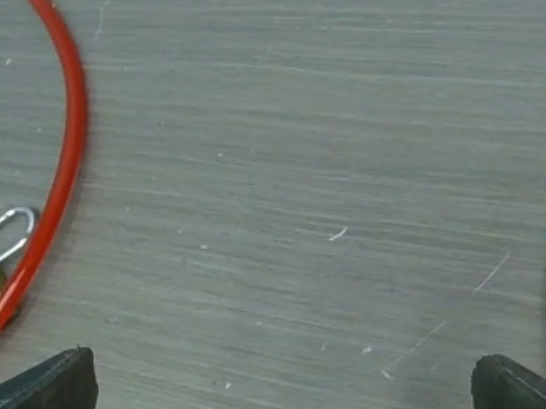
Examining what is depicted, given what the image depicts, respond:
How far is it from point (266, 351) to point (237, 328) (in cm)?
2.4

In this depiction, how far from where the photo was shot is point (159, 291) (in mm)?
422

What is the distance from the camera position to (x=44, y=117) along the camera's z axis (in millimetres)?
508

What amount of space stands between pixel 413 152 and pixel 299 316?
0.392 ft

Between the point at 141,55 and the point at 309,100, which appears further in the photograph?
the point at 141,55

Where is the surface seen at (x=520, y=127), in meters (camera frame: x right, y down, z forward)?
(0.143, -0.044, 0.382)

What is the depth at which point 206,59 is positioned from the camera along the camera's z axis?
47.6 centimetres

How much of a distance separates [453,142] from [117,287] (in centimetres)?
23.2

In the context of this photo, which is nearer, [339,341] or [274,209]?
[339,341]

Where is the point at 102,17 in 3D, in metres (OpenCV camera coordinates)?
(-0.129, -0.141, 0.523)

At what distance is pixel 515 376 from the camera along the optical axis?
120mm

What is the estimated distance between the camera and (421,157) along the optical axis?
396 mm

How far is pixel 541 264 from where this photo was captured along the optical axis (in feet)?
1.149

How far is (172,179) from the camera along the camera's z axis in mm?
450

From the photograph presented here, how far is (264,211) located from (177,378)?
0.384 feet

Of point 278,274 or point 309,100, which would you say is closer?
point 278,274

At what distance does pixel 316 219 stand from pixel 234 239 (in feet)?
0.178

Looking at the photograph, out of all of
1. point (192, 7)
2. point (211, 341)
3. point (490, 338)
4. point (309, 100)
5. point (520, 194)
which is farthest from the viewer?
point (192, 7)

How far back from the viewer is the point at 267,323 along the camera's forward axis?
1.280ft

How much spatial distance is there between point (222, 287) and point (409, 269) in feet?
0.381

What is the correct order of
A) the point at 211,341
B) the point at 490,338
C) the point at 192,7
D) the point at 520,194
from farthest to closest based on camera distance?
the point at 192,7 → the point at 211,341 → the point at 520,194 → the point at 490,338

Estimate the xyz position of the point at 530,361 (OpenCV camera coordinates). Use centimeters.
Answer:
(13.6, 8.2, 33.4)

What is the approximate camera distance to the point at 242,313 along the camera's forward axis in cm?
39.8
